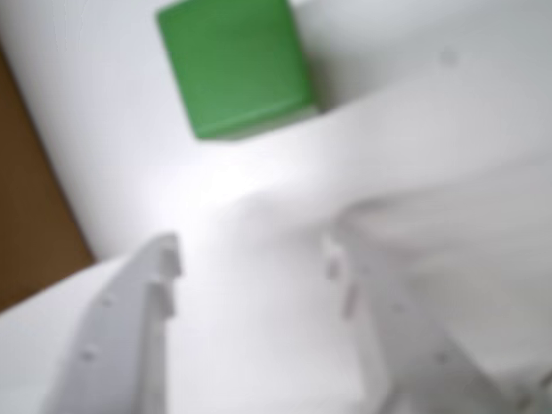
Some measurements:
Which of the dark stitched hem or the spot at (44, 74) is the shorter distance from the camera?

I'd need a view that shows the dark stitched hem, and this one doesn't.

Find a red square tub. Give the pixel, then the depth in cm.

I don't see a red square tub.

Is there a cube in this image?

yes

